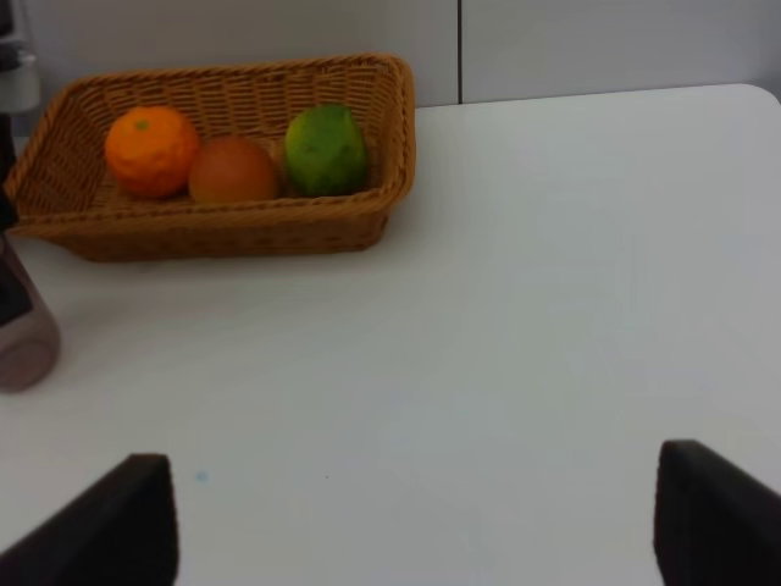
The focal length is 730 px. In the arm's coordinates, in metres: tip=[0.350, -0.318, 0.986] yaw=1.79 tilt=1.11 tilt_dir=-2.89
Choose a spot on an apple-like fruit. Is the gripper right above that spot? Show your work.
Apple-like fruit: at (234, 171)
Going straight down, the gripper lands: below the image
Error right in the image: about -0.127 m
Error up in the image: about 0.364 m
Image right, in the arm's axes = (cos(yaw), sin(yaw)) = (cos(1.79), sin(1.79)) = (-0.217, 0.976)
Image up, in the arm's axes = (-sin(yaw), cos(yaw)) = (-0.976, -0.217)
Move = error right * image right + error up * image up = -0.127 * (-0.217, 0.976) + 0.364 * (-0.976, -0.217) = (-0.328, -0.203) m
Goal = tip + move = (0.350, -0.318) + (-0.328, -0.203) = (0.022, -0.521) m
Length of the move = sqrt((-0.328)^2 + (-0.203)^2) = 0.386 m
Lined up (within 0.02 m)? 0.386 >= 0.02, so no
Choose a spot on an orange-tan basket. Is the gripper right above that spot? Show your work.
Orange-tan basket: at (221, 233)
Going straight down, the gripper lands: below the image
Error right in the image: about -0.135 m
Error up in the image: about 0.320 m
Image right, in the arm's axes = (cos(yaw), sin(yaw)) = (cos(1.79), sin(1.79)) = (-0.217, 0.976)
Image up, in the arm's axes = (-sin(yaw), cos(yaw)) = (-0.976, -0.217)
Move = error right * image right + error up * image up = -0.135 * (-0.217, 0.976) + 0.320 * (-0.976, -0.217) = (-0.283, -0.201) m
Goal = tip + move = (0.350, -0.318) + (-0.283, -0.201) = (0.067, -0.519) m
Length of the move = sqrt((-0.283)^2 + (-0.201)^2) = 0.347 m
Lined up (within 0.02 m)? 0.347 >= 0.02, so no
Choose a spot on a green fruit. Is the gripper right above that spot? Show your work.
Green fruit: at (323, 149)
Going straight down, the gripper lands: below the image
Error right in the image: about -0.062 m
Error up in the image: about 0.372 m
Image right, in the arm's axes = (cos(yaw), sin(yaw)) = (cos(1.79), sin(1.79)) = (-0.217, 0.976)
Image up, in the arm's axes = (-sin(yaw), cos(yaw)) = (-0.976, -0.217)
Move = error right * image right + error up * image up = -0.062 * (-0.217, 0.976) + 0.372 * (-0.976, -0.217) = (-0.350, -0.141) m
Goal = tip + move = (0.350, -0.318) + (-0.350, -0.141) = (0.000, -0.459) m
Length of the move = sqrt((-0.350)^2 + (-0.141)^2) = 0.377 m
Lined up (within 0.02 m)? 0.377 >= 0.02, so no
